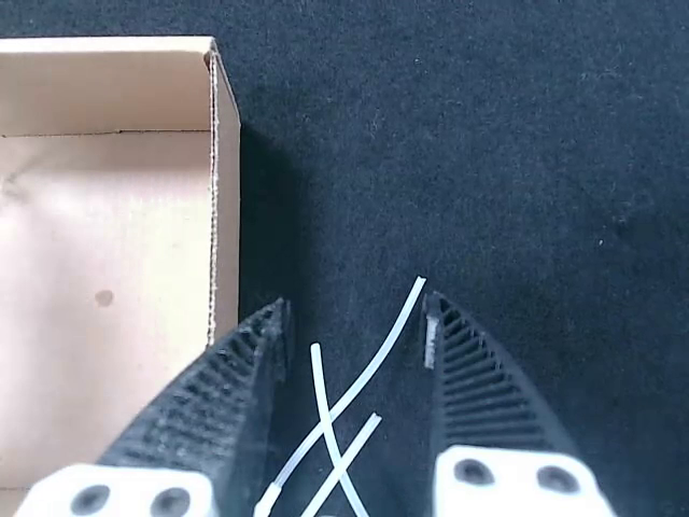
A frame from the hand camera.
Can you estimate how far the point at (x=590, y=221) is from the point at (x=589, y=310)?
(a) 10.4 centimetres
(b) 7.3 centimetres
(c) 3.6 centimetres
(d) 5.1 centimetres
(c)
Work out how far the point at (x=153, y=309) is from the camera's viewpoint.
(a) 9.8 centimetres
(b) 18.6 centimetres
(b)
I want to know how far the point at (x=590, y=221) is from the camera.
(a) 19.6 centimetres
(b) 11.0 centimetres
(a)
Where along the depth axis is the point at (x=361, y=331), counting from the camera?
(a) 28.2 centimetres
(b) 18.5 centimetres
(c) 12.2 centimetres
(b)
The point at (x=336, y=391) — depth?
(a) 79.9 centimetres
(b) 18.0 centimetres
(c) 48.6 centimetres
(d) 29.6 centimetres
(b)
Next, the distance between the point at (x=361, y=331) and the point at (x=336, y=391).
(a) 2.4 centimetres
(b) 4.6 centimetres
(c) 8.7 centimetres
(a)
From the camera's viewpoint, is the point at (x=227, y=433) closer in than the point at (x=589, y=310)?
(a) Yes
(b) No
(a)
